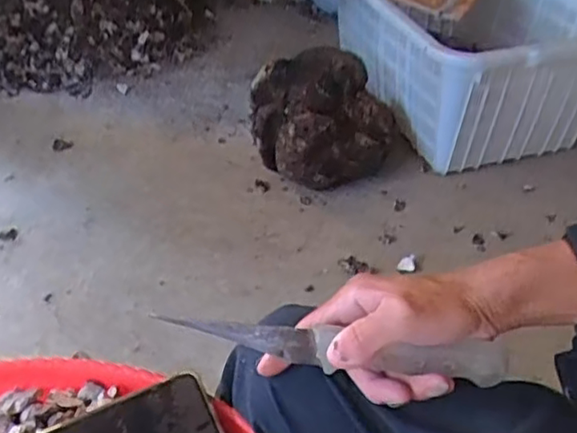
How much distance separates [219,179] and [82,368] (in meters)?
0.76

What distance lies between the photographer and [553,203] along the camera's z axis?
3.847ft

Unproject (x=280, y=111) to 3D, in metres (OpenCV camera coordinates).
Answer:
(-0.013, -0.188, 1.134)

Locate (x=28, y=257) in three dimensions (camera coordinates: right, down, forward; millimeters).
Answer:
(-439, 70, 1087)

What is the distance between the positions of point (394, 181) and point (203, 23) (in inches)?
33.27

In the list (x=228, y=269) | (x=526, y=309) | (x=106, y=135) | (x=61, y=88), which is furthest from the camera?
(x=61, y=88)

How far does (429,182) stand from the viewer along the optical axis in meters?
1.21

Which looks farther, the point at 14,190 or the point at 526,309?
the point at 14,190

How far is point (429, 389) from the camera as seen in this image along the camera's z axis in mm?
372

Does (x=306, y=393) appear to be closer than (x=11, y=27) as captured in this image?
Yes

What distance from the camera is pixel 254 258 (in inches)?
42.11

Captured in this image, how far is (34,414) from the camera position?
1.565 feet

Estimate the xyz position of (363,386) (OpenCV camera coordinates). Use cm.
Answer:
(4.6, 10.3, 38.6)

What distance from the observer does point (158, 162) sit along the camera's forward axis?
1247mm

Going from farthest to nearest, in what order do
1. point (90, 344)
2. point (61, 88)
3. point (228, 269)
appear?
point (61, 88) → point (228, 269) → point (90, 344)

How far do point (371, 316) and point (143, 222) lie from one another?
2.721 feet

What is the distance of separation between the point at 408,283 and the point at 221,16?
61.47 inches

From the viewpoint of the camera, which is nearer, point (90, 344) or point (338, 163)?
point (90, 344)

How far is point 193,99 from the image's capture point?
142.6 centimetres

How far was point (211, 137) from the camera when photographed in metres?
1.34

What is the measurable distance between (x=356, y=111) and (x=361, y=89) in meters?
0.05

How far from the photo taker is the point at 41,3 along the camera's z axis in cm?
157.6

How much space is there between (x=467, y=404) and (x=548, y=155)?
39.69 inches
